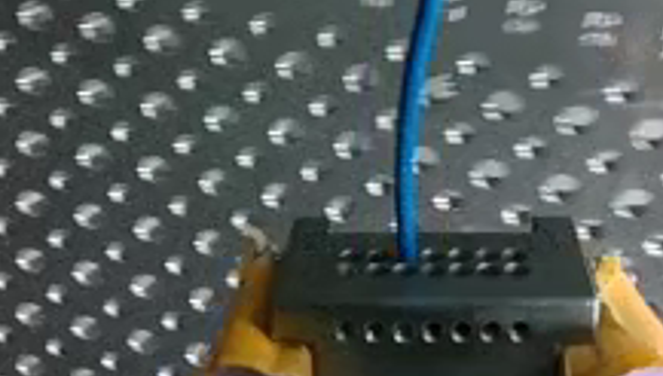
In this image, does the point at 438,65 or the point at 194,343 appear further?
the point at 194,343

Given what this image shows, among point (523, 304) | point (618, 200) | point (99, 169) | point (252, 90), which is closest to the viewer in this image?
point (523, 304)

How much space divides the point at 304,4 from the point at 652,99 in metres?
0.10

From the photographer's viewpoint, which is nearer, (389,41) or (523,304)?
(523,304)

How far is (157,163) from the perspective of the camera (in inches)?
11.14

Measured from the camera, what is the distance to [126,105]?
0.916 feet

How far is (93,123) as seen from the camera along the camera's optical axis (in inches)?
11.21

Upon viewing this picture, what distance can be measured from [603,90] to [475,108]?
35 mm

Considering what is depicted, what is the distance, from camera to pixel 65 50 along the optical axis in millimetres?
281

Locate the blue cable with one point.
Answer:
[429, 44]

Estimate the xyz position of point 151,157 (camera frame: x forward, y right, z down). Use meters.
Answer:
(0.283, -0.054, -0.009)

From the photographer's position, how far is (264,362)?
0.12 m

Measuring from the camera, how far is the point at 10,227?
0.31 meters

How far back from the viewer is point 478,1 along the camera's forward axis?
9.35 inches

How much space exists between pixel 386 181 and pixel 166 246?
0.247ft

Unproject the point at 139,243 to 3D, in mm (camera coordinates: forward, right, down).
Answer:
(295, -60, 17)

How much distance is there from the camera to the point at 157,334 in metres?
0.30
